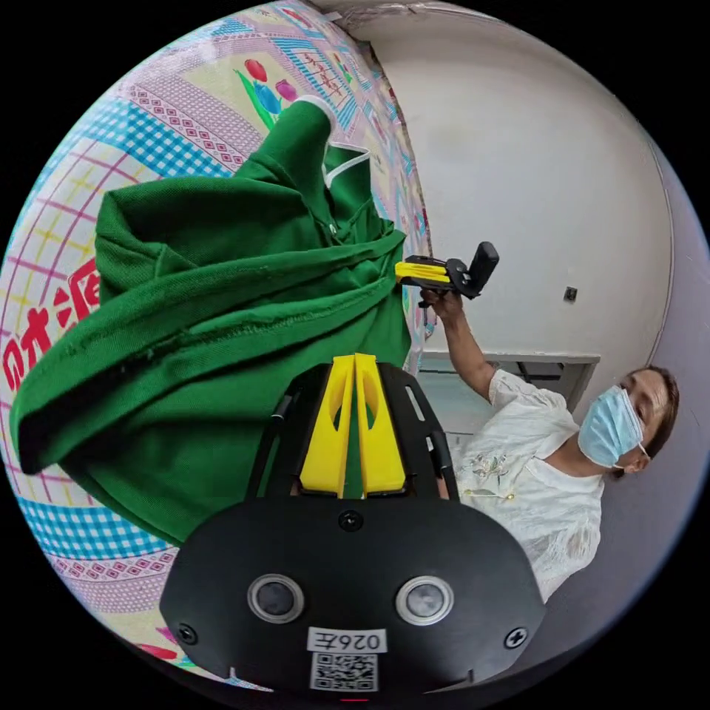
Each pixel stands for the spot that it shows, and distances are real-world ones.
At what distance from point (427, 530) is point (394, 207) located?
0.69 meters

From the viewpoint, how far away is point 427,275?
0.33 metres

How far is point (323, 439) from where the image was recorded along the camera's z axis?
7.6 cm

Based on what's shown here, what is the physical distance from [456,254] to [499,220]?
0.34 m

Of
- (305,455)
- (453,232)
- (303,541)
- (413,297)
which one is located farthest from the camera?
(453,232)

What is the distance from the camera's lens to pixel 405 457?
0.230 feet

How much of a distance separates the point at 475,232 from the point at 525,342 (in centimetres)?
82.8

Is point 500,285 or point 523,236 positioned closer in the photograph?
point 523,236

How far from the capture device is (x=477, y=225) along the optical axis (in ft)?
3.01

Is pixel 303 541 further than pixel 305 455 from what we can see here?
No

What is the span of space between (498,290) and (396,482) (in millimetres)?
1431

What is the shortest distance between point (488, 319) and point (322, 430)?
1.49 m

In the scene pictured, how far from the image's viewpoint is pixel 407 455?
2.79 inches

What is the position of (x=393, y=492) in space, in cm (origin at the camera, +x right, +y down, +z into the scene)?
(1.2, 4.4, 6.2)

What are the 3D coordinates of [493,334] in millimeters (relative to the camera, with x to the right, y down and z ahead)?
(952, -190, 1260)

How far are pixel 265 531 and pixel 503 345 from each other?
163.4 centimetres

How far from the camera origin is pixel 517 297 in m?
1.05

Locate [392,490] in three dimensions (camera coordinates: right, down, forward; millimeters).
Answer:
(12, 43, 62)

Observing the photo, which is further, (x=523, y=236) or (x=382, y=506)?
(x=523, y=236)

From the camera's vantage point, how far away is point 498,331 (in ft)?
4.04

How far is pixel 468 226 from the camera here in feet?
3.10

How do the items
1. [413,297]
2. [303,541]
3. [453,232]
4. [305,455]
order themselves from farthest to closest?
[453,232] → [413,297] → [305,455] → [303,541]

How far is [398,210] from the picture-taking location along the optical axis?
0.55 metres
